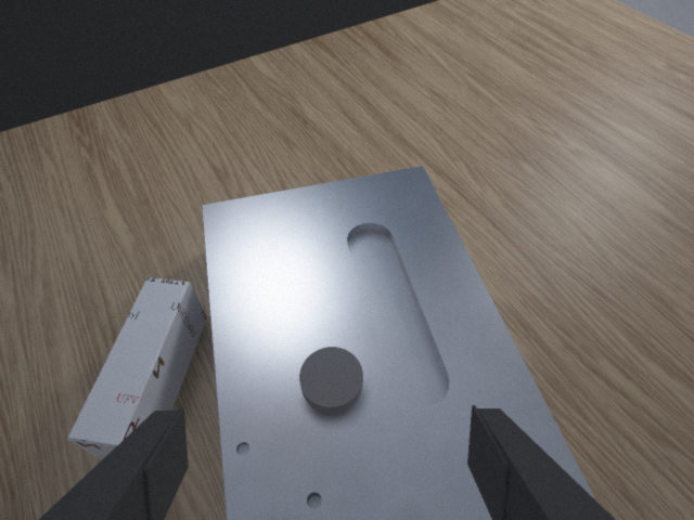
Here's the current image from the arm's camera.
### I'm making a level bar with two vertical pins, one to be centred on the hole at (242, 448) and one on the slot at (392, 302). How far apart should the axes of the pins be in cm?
10

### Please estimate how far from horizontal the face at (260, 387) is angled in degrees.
0

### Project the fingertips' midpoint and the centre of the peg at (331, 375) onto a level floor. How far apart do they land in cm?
5

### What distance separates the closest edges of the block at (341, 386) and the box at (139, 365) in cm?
1

